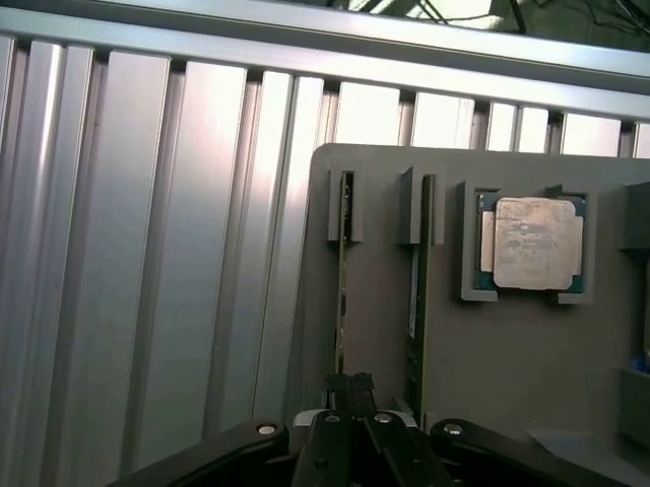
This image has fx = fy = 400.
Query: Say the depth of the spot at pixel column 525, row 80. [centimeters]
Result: About 21.2 centimeters
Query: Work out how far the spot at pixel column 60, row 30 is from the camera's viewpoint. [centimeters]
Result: About 20.4 centimeters
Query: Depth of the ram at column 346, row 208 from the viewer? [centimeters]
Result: About 18.1 centimeters
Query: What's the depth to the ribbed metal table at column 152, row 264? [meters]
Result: About 0.204 meters
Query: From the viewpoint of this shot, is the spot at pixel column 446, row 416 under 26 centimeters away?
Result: Yes
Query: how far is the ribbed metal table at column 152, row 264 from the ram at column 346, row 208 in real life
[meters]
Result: About 0.104 meters
